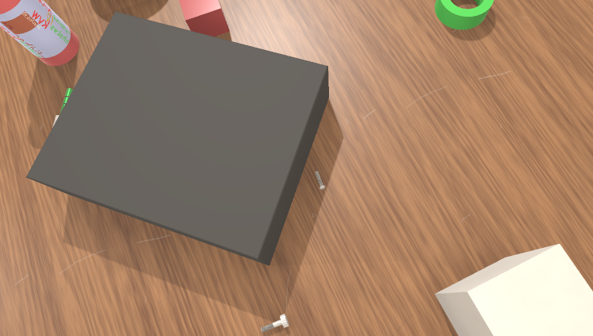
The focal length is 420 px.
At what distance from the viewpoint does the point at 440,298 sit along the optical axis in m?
0.31

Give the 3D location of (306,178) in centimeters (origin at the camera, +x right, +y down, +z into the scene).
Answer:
(0.9, 1.0, 36.0)

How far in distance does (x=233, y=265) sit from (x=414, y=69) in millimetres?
237

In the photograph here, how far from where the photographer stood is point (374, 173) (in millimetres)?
357

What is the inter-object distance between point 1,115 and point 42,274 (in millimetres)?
167

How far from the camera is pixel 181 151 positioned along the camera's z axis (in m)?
0.32

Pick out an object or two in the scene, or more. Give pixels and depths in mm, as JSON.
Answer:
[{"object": "bottle", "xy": [23, 17], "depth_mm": 356}, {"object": "block", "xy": [526, 308], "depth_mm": 239}, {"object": "bolt", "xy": [277, 323], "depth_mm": 320}, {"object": "box", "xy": [187, 134], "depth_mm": 322}]

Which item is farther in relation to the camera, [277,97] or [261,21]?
[261,21]

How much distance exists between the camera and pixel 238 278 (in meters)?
0.34

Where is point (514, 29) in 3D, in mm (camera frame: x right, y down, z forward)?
(202, -128, 387)

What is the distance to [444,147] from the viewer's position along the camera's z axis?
0.36 meters

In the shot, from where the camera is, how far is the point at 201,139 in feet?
1.05

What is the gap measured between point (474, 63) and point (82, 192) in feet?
1.15

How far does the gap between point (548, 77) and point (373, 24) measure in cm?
16.3

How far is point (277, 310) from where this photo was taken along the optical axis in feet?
1.08

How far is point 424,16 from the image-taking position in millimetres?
399

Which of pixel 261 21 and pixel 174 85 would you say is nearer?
pixel 174 85
